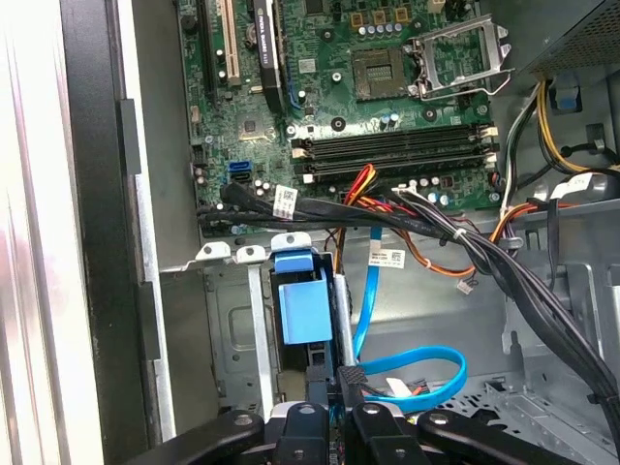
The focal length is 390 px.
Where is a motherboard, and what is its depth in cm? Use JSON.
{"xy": [387, 97], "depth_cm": 31.0}
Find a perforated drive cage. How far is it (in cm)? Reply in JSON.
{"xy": [530, 415], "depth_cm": 26.3}
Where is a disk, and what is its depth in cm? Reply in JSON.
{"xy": [303, 310], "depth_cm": 16.7}
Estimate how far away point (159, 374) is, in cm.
15.6
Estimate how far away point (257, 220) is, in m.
0.252
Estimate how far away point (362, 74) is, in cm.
31.2
